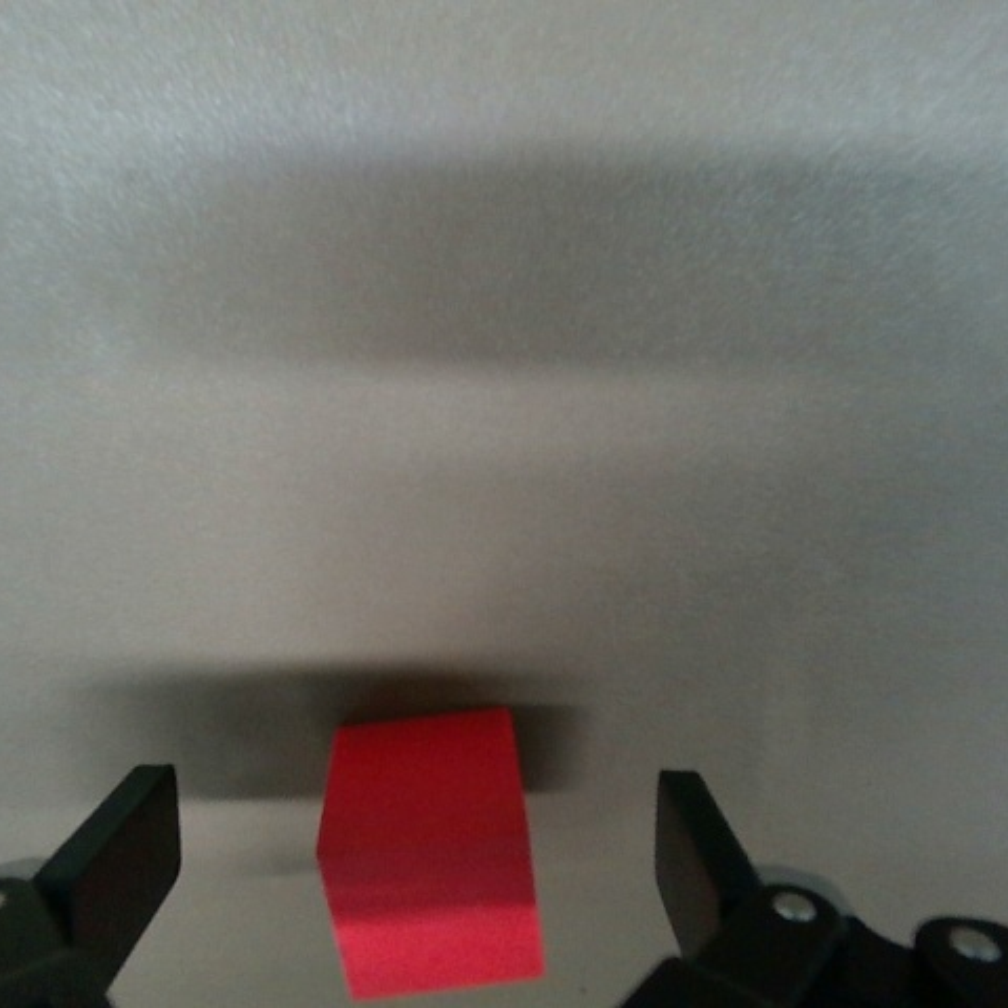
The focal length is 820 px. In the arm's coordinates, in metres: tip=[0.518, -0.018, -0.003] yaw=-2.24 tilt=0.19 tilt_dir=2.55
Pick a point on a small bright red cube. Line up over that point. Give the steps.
Small bright red cube: at (427, 874)
Where the gripper would land: (417, 820)
Error right in the picture: about 0.002 m
Error up in the picture: about 0.008 m (measured parallel to the ground, though from here the point appears below the landing spot)
Picture right, in the arm's axes = (cos(yaw), sin(yaw)) = (cos(-2.24), sin(-2.24)) = (-0.620, -0.784)
Picture up, in the arm's axes = (-sin(yaw), cos(yaw)) = (0.784, -0.620)
Move = error right * picture right + error up * picture up = 0.002 * (-0.620, -0.784) + 0.008 * (0.784, -0.620) = (0.005, -0.007) m
Goal = tip + move = (0.518, -0.018) + (0.005, -0.007) = (0.523, -0.025) m
Distance to move = sqrt(0.005^2 + (-0.007)^2) = 0.009 m
Already lined up (within 0.02 m)? 0.009 < 0.02, so yes
